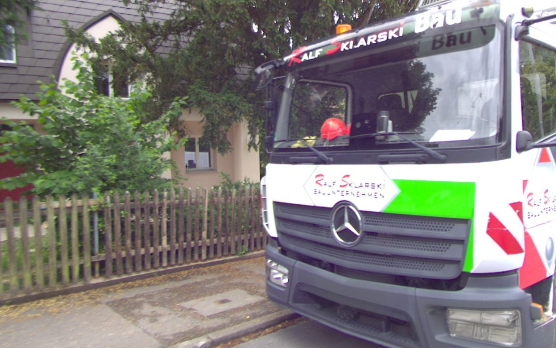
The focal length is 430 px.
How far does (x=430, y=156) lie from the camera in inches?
102

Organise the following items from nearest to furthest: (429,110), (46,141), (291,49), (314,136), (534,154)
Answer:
1. (534,154)
2. (314,136)
3. (291,49)
4. (429,110)
5. (46,141)

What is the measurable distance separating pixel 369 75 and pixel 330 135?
1706 mm

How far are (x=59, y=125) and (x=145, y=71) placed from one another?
2088 mm

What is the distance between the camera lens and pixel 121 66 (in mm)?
7592

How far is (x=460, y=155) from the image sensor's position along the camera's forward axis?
2476mm

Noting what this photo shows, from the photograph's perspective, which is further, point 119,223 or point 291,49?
point 119,223

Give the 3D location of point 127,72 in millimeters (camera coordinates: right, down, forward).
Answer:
(-2868, -1872, 8377)

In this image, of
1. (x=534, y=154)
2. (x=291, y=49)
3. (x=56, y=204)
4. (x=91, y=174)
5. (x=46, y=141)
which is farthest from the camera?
(x=46, y=141)

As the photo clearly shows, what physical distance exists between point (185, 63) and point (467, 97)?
15.2 feet

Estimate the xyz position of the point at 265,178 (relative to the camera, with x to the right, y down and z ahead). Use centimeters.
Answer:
(-10, 3, 391)

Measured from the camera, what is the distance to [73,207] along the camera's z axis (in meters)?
4.79

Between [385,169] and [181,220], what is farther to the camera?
[181,220]

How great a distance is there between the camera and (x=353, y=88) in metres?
4.62

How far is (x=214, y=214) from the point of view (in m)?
5.99

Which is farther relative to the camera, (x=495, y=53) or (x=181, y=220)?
(x=181, y=220)

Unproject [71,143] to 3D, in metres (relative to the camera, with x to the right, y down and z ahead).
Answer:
(-2.88, -0.42, 6.22)

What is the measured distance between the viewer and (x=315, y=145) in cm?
341

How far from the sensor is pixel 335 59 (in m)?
3.53

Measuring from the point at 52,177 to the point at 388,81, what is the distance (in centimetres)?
413

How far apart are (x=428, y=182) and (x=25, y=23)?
14.4 ft

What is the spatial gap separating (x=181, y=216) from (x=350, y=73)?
3002 millimetres

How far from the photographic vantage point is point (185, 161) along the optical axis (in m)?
14.9
